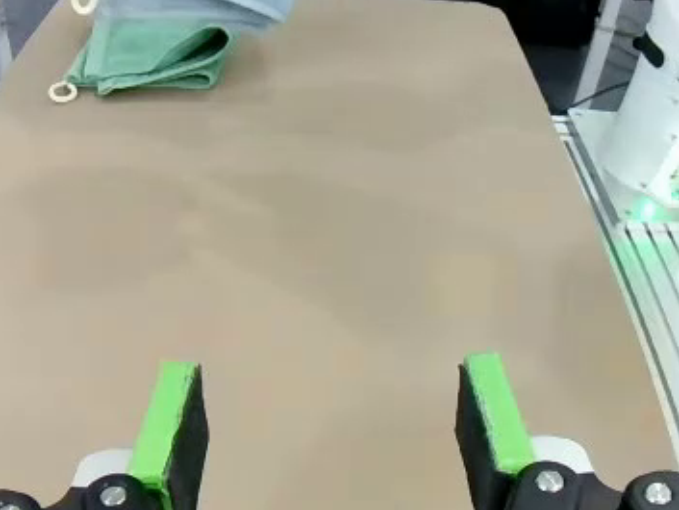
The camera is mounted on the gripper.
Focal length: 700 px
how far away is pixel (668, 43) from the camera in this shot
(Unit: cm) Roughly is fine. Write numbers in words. seventy-two centimetres
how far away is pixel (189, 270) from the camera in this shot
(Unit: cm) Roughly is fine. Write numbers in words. fifty-two centimetres
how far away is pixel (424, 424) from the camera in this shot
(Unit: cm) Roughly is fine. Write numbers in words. forty-three centimetres
